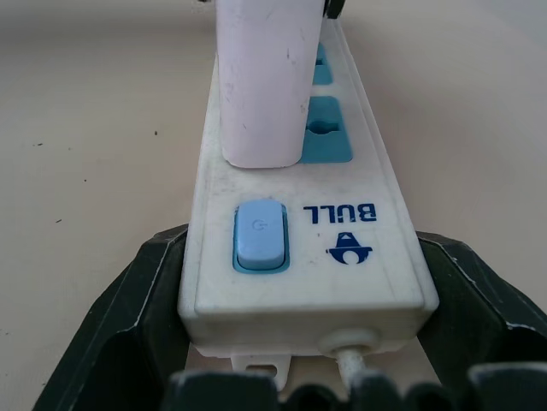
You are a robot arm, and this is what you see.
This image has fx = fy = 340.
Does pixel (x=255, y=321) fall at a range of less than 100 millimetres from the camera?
Yep.
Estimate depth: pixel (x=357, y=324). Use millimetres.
About 73 millimetres from the camera.
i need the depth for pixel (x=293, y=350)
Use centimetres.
Depth: 8.1 centimetres.
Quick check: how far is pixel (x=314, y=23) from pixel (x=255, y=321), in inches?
I'd say 2.5 inches.
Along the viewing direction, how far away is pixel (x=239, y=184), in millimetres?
The camera is 89 millimetres from pixel (x=239, y=184).
